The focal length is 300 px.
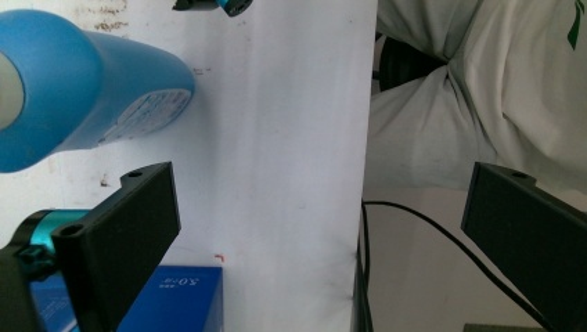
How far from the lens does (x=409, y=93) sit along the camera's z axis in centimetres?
45.7

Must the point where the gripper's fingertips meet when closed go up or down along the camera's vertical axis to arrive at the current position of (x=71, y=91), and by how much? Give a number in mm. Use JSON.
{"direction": "up", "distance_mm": 33}

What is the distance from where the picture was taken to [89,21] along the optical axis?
0.26 m

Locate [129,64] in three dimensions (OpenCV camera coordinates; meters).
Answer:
(-0.090, -0.056, 0.163)

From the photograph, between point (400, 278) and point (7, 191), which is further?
point (400, 278)

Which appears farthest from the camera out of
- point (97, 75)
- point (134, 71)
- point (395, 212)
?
point (395, 212)

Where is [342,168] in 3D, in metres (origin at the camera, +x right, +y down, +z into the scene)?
(0.049, 0.002, 0.302)

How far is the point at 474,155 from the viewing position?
1.383 ft

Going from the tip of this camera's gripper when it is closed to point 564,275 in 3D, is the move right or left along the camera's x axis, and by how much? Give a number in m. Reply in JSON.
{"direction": "right", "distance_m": 0.050}

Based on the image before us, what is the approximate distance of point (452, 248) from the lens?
41.64 inches

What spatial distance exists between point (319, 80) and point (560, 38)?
0.990 ft

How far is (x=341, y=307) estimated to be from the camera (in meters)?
0.34

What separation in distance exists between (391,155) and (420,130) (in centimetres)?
5.3

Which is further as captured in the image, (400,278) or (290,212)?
(400,278)

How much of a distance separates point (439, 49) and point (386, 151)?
6.96 inches

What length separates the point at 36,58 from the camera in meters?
0.11

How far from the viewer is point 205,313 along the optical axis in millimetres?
250

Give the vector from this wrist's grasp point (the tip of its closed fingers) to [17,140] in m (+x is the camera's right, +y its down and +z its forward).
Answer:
(-0.121, -0.012, 0.008)

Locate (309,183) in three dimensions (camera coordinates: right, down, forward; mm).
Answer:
(16, 17, 304)

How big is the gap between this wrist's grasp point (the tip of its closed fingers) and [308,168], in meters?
0.19

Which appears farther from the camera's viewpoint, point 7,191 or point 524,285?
point 7,191

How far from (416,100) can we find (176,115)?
336 mm

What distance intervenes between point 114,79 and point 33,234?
0.10 metres

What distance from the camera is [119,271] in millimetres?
67

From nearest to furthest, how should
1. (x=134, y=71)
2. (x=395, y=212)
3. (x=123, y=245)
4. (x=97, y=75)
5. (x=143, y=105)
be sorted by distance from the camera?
(x=123, y=245), (x=97, y=75), (x=134, y=71), (x=143, y=105), (x=395, y=212)

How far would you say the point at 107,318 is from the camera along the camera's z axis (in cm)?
6.2

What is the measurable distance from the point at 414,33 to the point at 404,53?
2.52 inches
